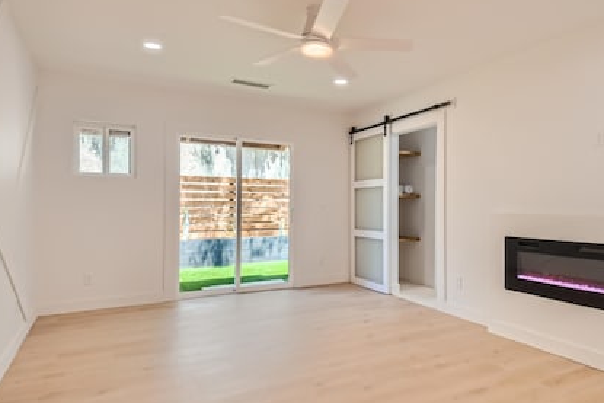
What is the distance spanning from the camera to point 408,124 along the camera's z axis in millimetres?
4975

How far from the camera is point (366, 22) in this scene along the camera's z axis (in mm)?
3122

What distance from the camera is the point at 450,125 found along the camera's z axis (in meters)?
4.32

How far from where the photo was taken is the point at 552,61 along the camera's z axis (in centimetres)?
321

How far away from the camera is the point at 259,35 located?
345 cm

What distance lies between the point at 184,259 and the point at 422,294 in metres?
3.12

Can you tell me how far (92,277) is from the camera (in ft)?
16.1

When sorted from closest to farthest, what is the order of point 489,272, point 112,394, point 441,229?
point 112,394
point 489,272
point 441,229

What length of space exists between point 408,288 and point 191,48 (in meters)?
4.00

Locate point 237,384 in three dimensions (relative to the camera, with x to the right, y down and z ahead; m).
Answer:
(-0.41, 1.22, 2.72)

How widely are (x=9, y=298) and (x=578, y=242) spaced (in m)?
4.38

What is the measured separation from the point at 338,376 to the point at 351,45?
2.26 m

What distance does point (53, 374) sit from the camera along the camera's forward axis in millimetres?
3028

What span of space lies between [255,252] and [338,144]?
2.04 meters

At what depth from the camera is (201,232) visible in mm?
5456

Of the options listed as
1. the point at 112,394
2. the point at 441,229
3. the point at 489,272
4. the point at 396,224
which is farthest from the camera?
the point at 396,224

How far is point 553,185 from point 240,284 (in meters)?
4.05

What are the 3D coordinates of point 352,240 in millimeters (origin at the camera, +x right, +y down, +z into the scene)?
(823, 614, 6215)

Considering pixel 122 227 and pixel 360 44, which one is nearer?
pixel 360 44

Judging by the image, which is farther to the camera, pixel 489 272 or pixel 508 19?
pixel 489 272

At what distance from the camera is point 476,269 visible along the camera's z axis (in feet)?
12.8

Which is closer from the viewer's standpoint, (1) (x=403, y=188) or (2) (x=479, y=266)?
(2) (x=479, y=266)

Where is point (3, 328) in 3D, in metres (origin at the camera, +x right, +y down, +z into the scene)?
(-2.08, 0.90, 3.13)
